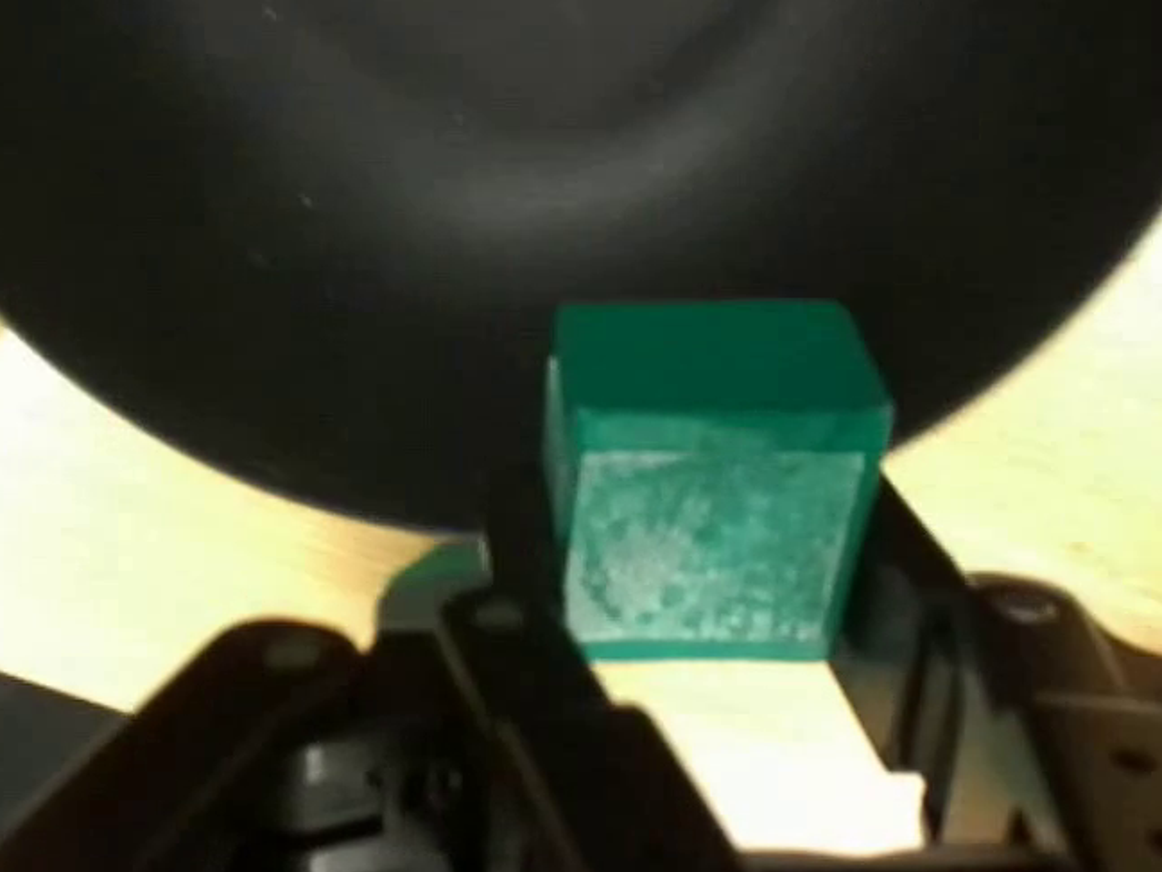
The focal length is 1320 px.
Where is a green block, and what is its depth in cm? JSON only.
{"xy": [714, 479], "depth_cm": 13.1}
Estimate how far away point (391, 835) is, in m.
0.121
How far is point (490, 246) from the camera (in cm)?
23.2
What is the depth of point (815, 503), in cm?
13.3
